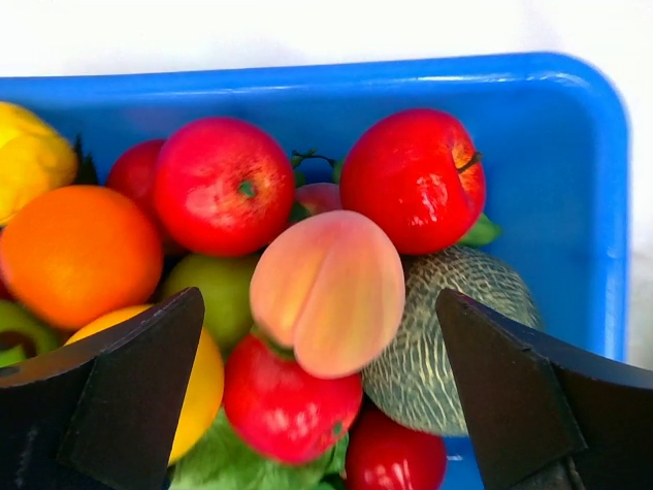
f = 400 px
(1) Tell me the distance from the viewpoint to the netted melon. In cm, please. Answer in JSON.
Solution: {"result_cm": 20.6}
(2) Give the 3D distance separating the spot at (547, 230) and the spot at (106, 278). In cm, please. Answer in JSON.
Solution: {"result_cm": 24.3}
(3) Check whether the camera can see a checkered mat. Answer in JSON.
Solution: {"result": false}
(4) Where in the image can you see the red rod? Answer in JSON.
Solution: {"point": null}
